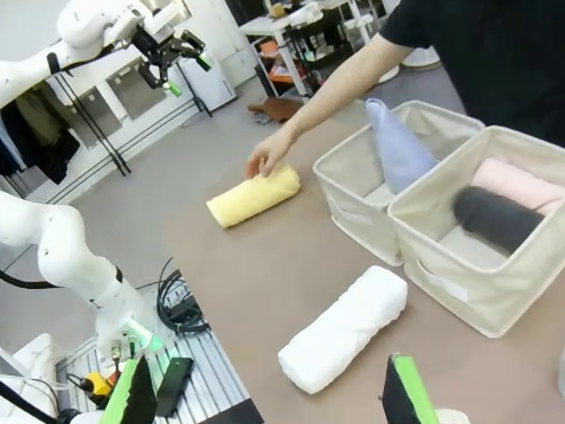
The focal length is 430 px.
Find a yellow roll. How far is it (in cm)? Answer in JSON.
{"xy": [257, 193], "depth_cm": 96.9}
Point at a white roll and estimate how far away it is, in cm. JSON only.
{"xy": [323, 347], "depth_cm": 59.7}
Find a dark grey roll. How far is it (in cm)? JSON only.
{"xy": [489, 216], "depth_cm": 63.1}
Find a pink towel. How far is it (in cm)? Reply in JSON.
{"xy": [500, 178], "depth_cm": 65.7}
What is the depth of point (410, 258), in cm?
65.1
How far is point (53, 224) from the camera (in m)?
0.876
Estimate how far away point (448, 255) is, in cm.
52.5
